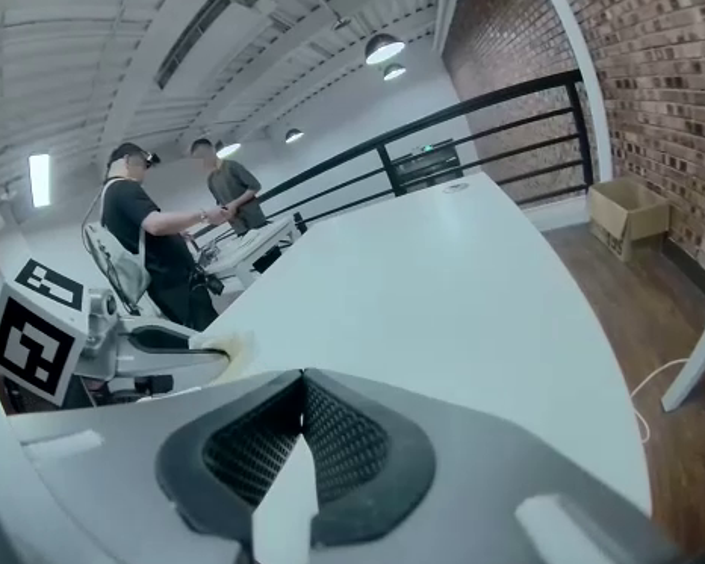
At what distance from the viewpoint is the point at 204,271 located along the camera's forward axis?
39.78 inches

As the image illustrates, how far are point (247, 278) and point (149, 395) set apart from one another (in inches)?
36.86

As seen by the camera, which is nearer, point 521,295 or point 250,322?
point 521,295

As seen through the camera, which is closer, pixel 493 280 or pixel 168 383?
pixel 168 383

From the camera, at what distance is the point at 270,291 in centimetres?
47.7

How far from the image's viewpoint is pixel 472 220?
380 mm

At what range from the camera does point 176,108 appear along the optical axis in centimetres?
229.9

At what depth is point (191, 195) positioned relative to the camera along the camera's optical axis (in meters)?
3.67

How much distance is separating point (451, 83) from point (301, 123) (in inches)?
150.68

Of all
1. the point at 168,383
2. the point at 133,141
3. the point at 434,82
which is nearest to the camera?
the point at 168,383

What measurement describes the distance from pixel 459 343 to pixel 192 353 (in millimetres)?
237

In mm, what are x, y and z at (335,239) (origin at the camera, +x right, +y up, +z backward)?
(-44, 111, -590)

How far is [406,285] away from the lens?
312 mm

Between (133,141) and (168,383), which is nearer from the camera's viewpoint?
(168,383)

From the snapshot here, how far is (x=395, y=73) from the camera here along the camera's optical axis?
3471 mm

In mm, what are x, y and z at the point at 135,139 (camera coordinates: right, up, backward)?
(-3517, 2353, -2293)

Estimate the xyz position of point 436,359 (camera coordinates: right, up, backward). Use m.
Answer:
(0.076, -0.069, -0.202)

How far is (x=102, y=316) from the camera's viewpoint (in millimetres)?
115

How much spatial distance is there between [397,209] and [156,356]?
59.3 cm

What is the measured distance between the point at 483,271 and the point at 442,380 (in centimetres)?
14.9

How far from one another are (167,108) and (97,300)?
4.18 m

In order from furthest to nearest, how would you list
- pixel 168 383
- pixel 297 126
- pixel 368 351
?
pixel 297 126
pixel 368 351
pixel 168 383

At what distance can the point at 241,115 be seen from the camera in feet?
13.23
